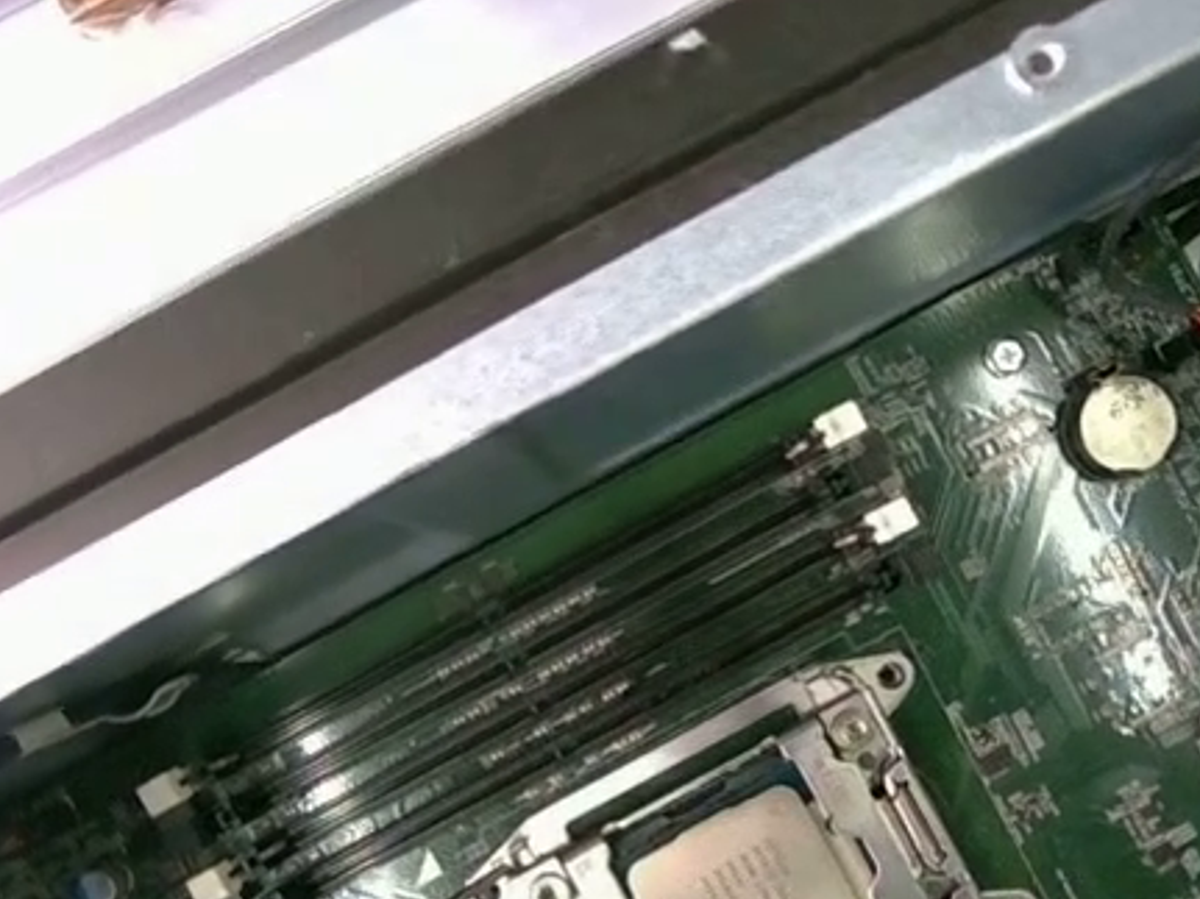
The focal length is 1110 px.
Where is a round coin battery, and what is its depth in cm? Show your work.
Pixel: (1115, 418)
Opposite edges: (1056, 425), (1181, 425)
Apparent size = 1181 - 1056 = 125 px
Physical size ~ 2.5 cm
Depth = focal length * physical size / apparent size = 1110 * 2.5 / 125 = 22.2 cm
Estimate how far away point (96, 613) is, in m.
0.078
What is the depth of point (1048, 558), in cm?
22.8
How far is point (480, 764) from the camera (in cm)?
22.6
